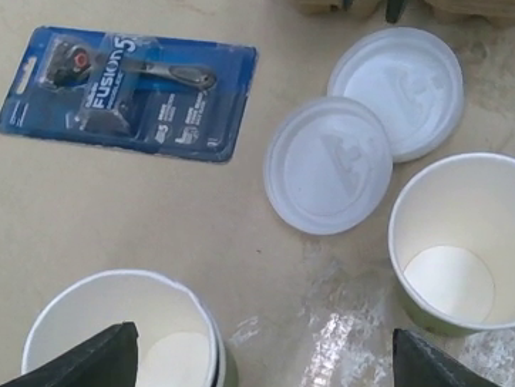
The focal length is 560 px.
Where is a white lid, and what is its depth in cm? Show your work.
Location: (400, 70)
Edge pixels: (377, 114), (445, 46)
Apparent size = sqrt((445 - 377)**2 + (114 - 46)**2) = 96 px
True size ~ 6.9 cm
Depth = focal length * true size / apparent size = 560 * 6.9 / 96 = 40.2 cm
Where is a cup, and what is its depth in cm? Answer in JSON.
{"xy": [481, 226], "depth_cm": 33.7}
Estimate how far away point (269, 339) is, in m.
0.369
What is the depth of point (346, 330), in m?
0.366
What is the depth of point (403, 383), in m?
0.137
